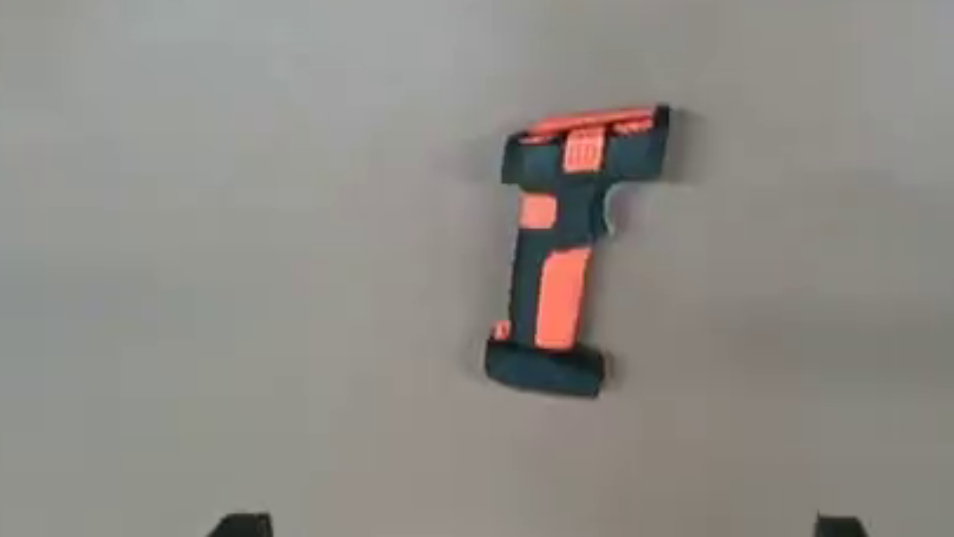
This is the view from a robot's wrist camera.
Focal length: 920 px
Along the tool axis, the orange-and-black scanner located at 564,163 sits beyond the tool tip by 42.6 cm.
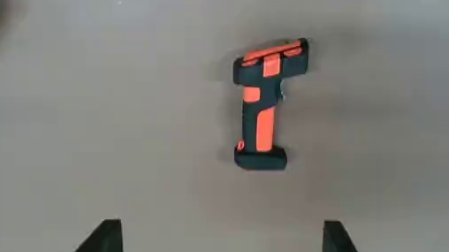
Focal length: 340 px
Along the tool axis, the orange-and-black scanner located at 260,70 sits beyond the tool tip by 30.3 cm.
